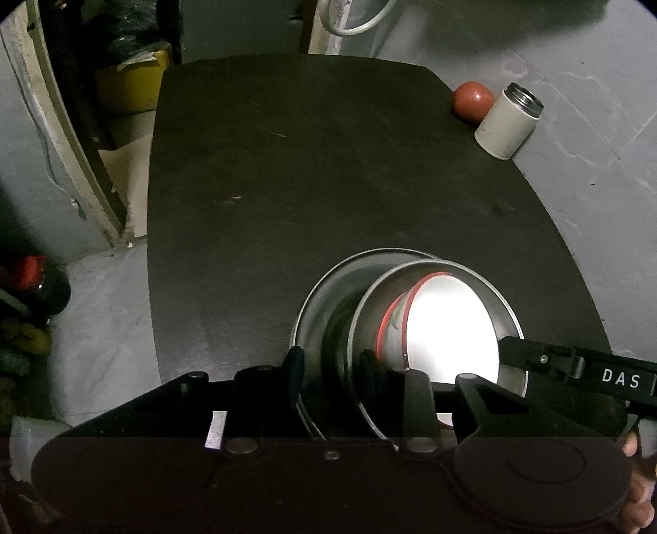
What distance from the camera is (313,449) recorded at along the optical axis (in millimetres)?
56

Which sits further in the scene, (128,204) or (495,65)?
(128,204)

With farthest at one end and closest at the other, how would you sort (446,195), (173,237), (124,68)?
(124,68)
(446,195)
(173,237)

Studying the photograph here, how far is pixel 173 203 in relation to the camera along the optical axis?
0.236 meters

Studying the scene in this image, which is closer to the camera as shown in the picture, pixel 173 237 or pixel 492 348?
pixel 492 348

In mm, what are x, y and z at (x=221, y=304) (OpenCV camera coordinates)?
(-80, 17, 209)

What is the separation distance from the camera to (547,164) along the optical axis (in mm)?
330

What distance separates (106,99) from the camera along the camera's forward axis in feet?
3.381

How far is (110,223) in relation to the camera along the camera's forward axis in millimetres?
849

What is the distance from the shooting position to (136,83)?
105.2 centimetres

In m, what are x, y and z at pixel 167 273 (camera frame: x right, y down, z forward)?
(-0.126, -0.005, 0.209)

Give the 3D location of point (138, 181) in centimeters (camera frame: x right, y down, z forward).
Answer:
(-84.5, -43.2, 108.6)

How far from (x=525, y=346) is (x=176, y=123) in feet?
1.276

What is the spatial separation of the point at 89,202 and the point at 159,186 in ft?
2.597

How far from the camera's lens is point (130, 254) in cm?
95.9

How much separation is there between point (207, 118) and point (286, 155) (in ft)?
0.371

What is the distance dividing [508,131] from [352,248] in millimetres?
296

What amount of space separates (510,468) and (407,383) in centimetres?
4.6

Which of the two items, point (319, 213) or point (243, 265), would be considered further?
point (319, 213)

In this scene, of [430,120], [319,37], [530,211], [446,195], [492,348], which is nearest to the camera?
[492,348]

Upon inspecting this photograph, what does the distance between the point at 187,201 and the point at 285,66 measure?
28.9 centimetres

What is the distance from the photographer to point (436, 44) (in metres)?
0.434

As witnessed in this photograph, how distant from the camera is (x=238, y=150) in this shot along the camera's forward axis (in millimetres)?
277
